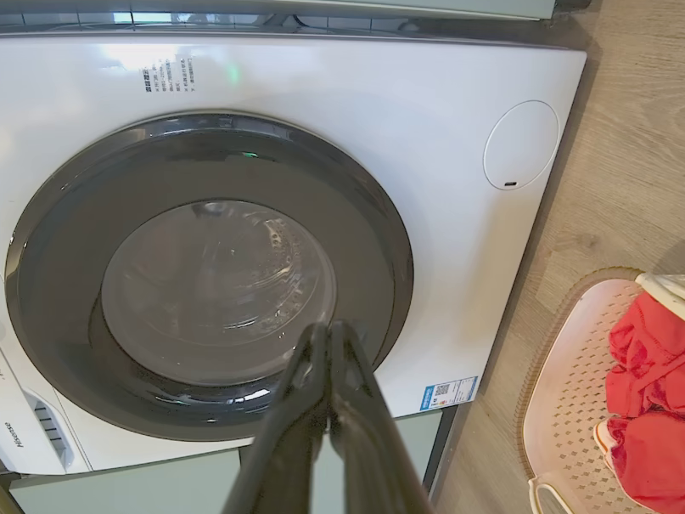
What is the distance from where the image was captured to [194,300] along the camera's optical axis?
0.552 meters

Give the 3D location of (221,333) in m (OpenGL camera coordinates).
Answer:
(-0.175, -0.110, -0.591)

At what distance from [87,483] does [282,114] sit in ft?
2.161

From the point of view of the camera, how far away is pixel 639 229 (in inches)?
19.96

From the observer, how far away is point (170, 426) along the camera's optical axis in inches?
23.05

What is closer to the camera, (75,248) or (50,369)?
(75,248)

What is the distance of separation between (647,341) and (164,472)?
0.711m

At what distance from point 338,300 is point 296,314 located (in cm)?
7.2

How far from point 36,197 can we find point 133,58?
6.58 inches

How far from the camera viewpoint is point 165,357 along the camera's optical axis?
573 mm

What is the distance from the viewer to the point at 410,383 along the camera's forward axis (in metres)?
0.733

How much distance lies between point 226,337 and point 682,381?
52.4 centimetres

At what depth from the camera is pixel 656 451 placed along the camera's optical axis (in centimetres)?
42.0

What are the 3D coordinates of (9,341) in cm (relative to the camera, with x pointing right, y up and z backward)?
(-41.3, -10.4, -49.1)

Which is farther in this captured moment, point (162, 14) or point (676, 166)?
point (676, 166)

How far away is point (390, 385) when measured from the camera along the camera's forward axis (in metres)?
0.721

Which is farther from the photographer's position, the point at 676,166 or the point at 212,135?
the point at 676,166

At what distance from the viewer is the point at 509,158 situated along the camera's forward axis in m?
0.561

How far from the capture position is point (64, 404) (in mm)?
556

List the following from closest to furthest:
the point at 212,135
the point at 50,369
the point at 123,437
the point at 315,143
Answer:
1. the point at 212,135
2. the point at 315,143
3. the point at 50,369
4. the point at 123,437

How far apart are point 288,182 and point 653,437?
0.457 m

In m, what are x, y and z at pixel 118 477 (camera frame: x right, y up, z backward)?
(-0.369, -0.363, -0.658)

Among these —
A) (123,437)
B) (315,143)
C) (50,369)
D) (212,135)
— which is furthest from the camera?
(123,437)
